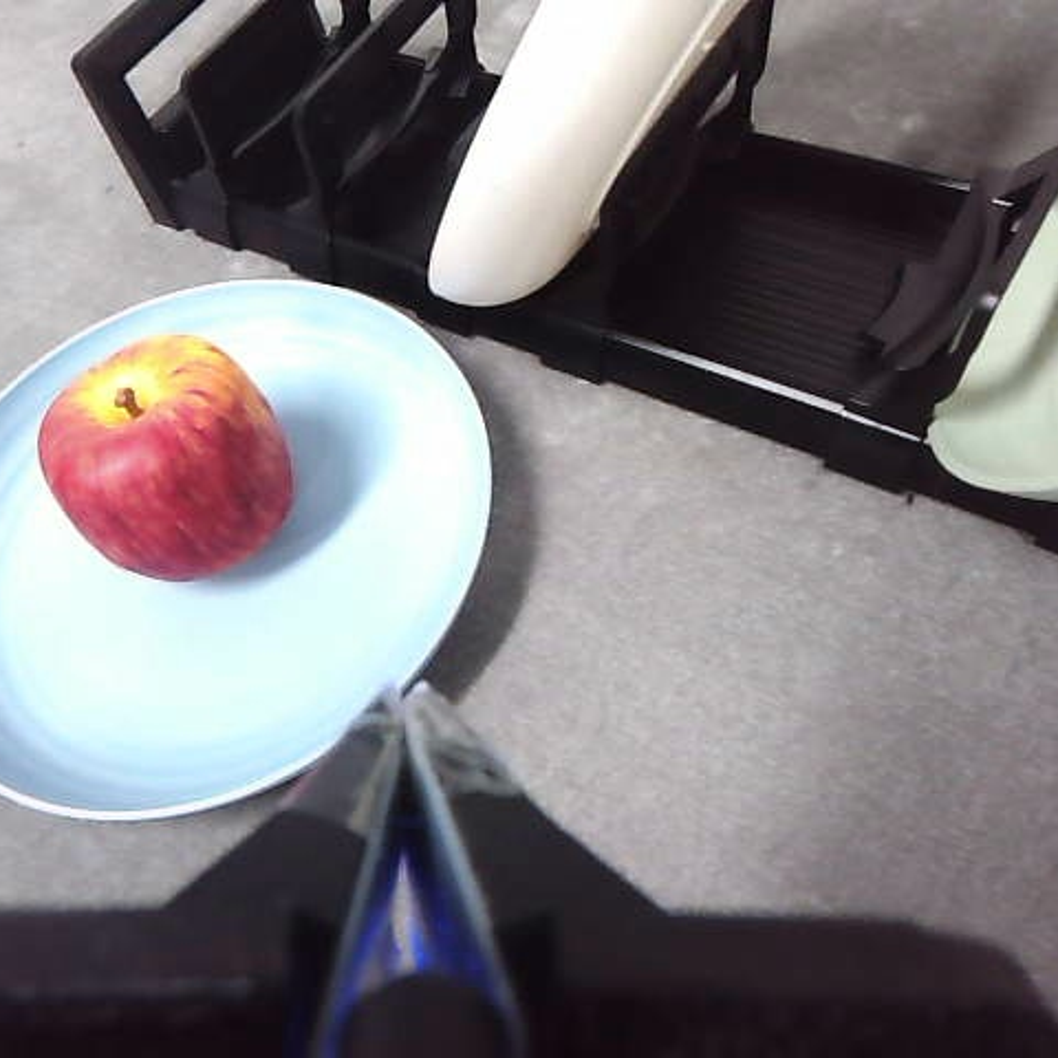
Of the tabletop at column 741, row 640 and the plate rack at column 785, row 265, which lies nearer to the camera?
The tabletop
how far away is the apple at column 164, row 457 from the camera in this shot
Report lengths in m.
Approximately 0.275 meters
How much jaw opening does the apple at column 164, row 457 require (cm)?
Approximately 6.7 centimeters
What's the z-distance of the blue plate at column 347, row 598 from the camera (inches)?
Approximately 12.3 inches
